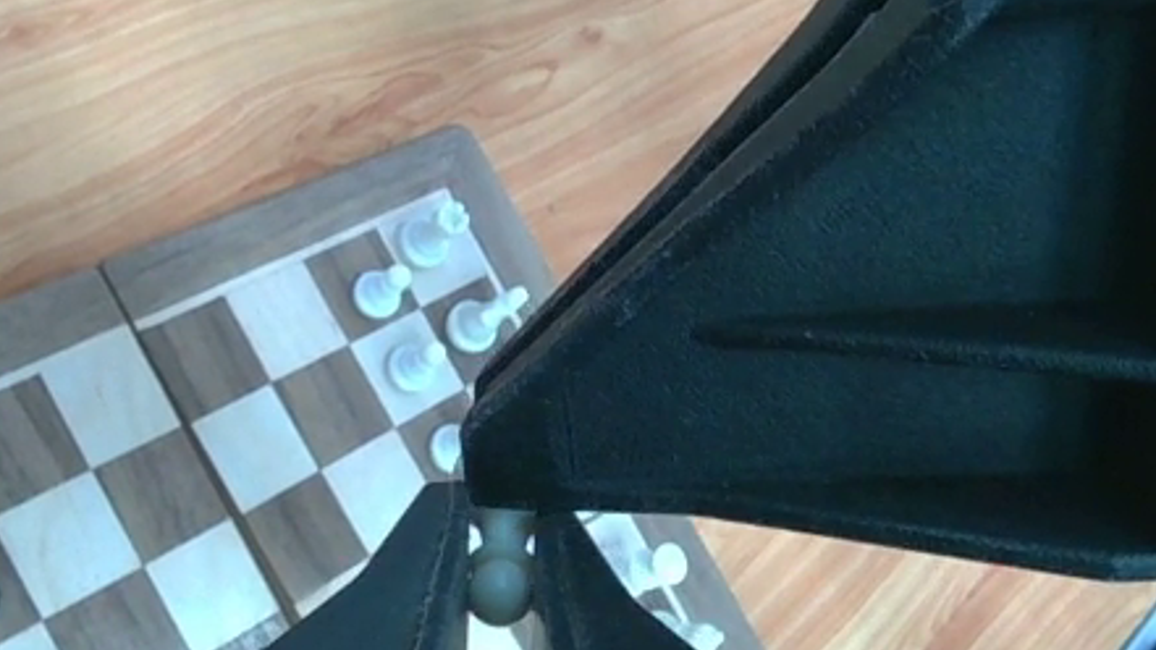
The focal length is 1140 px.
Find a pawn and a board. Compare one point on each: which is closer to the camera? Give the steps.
Pawn: pixel (501, 583), depth ≈ 13.1 cm
Board: pixel (58, 535), depth ≈ 30.8 cm
Depths: 13.1 < 30.8
Closer: pawn
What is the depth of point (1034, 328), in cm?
11.7
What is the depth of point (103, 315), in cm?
32.8
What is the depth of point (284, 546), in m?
0.34
